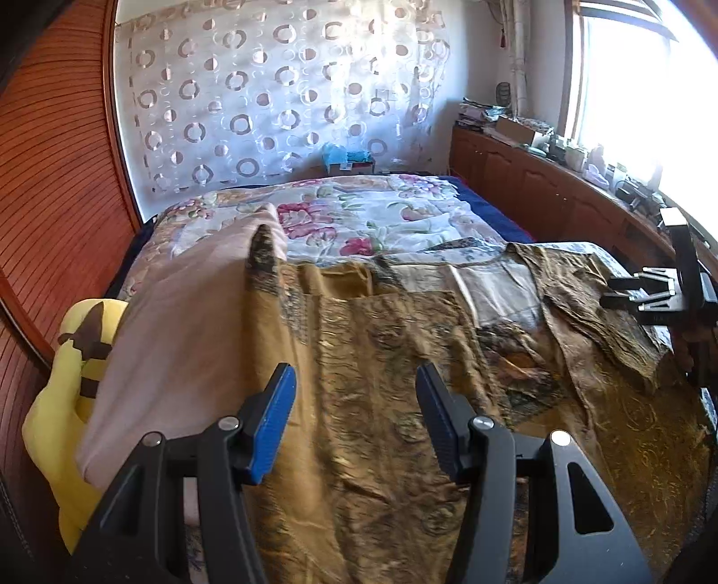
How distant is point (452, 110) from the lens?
165.8cm

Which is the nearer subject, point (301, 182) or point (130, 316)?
point (130, 316)

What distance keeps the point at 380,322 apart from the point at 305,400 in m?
0.09

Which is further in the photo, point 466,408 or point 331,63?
point 331,63

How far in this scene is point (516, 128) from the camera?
1262 millimetres

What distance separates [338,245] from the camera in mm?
788

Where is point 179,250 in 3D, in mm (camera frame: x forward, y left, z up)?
(725, 552, 147)

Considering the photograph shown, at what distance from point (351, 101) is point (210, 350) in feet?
6.21

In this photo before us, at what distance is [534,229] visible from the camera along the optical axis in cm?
132.9

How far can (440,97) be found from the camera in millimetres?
1562

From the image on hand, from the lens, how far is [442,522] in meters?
0.11

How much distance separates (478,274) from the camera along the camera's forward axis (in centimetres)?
26.5

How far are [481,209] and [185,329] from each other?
1.17 m

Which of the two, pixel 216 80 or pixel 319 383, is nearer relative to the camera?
pixel 319 383

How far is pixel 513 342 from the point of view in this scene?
0.628 feet

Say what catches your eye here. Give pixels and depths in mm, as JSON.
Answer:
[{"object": "floral quilt", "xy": [373, 214], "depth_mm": 957}, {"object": "pinkish pillow", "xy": [180, 341], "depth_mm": 152}, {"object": "golden-brown patterned garment", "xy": [385, 385], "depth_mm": 172}]

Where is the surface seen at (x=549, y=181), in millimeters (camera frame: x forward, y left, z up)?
(1124, -1042, 629)

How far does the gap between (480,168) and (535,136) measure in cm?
50.6
